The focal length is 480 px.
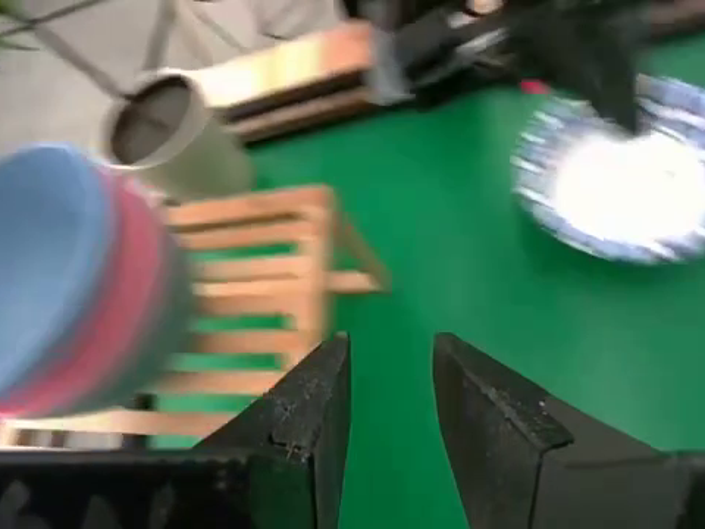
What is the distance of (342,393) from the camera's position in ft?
0.278

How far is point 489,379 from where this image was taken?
8.0 cm

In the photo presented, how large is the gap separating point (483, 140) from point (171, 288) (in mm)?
382

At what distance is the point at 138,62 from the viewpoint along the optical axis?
2.334 meters

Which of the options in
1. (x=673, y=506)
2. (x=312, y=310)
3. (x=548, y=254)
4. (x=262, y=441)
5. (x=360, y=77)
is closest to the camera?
(x=673, y=506)

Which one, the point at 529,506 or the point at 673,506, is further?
the point at 529,506

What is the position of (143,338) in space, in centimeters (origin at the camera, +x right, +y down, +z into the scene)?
(-10.6, 3.8, 23.9)

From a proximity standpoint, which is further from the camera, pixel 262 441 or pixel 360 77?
pixel 360 77

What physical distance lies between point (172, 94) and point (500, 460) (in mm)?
556

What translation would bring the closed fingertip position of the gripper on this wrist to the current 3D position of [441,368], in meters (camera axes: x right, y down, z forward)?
(0.009, 0.001, -0.011)

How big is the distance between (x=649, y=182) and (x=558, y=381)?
0.199 metres

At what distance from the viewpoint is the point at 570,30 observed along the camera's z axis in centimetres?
23.5

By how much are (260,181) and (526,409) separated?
1.839 ft

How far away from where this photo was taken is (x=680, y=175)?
422 mm

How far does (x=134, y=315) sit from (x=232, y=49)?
7.091 feet

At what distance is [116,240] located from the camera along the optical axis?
225 mm

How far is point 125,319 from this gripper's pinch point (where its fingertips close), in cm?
16.7

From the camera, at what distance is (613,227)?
421 millimetres

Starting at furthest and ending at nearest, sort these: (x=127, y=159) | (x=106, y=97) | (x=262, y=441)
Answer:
(x=106, y=97) → (x=127, y=159) → (x=262, y=441)

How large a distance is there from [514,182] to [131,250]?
1.237 ft

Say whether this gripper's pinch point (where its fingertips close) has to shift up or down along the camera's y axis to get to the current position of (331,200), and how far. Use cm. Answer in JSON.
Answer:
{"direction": "up", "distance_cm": 6.6}

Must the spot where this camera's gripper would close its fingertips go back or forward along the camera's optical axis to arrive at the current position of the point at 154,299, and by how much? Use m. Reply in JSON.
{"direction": "forward", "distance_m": 0.131}

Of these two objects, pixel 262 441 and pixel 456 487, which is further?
pixel 456 487

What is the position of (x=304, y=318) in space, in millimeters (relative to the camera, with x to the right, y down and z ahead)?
(-31, 35, 308)

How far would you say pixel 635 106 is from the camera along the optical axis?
235 millimetres

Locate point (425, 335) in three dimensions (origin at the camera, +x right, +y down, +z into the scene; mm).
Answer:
(68, 67, 449)

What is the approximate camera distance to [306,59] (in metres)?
0.658
